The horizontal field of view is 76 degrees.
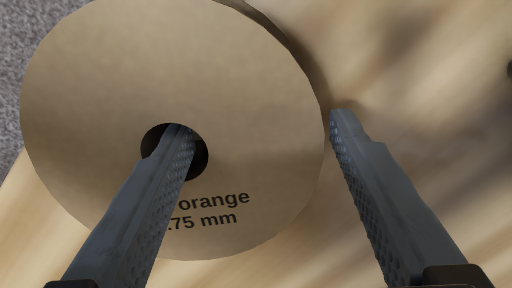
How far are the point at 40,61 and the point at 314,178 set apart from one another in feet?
0.425

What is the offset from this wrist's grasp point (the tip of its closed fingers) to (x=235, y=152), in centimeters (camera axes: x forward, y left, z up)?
(-1.4, 1.2, -1.1)

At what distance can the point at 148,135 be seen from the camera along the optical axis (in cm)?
16.5

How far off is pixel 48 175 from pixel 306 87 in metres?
0.131

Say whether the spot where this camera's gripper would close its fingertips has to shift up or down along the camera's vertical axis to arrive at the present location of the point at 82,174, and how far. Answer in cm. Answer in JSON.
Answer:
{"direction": "down", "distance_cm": 2.2}

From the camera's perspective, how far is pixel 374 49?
0.175 m

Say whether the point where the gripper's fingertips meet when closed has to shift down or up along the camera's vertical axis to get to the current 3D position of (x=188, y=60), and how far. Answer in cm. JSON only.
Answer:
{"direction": "up", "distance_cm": 2.7}

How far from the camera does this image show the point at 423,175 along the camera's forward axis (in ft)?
0.694

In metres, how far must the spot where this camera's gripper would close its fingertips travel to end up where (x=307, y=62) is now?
0.046

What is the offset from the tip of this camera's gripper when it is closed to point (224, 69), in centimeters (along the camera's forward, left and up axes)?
(-3.2, 1.5, 2.3)

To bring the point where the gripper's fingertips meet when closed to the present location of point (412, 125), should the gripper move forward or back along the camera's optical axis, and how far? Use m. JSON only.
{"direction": "forward", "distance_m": 0.027}

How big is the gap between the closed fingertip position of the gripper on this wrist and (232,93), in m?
0.033

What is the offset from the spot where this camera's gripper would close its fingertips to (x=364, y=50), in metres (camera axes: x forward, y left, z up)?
(0.008, -0.055, 0.042)

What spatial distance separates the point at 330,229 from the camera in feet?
0.767

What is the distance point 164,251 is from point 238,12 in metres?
0.133

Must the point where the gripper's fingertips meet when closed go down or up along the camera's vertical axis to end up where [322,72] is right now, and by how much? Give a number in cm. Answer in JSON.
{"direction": "up", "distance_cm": 3.2}

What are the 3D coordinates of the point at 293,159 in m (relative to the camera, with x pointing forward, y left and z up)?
(0.155, -0.018, -0.007)

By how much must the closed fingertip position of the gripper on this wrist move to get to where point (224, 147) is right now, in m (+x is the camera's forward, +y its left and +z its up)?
(-0.015, 0.017, -0.009)

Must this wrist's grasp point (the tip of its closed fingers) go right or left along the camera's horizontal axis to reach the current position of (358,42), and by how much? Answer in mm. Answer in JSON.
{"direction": "right", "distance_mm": 51}

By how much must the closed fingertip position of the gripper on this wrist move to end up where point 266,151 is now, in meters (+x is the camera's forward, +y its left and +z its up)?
(-0.014, -0.002, -0.011)
